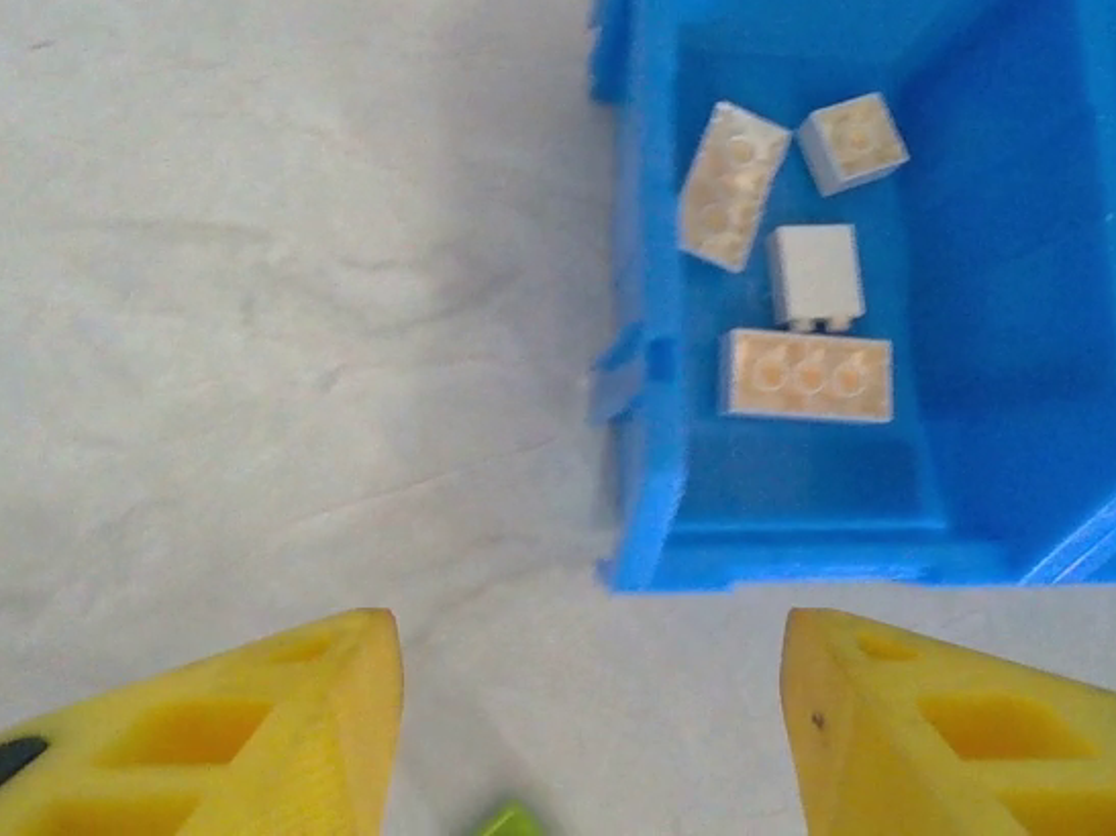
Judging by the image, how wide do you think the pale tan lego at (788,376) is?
about 3.2 cm
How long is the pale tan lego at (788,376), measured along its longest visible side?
about 6.6 cm
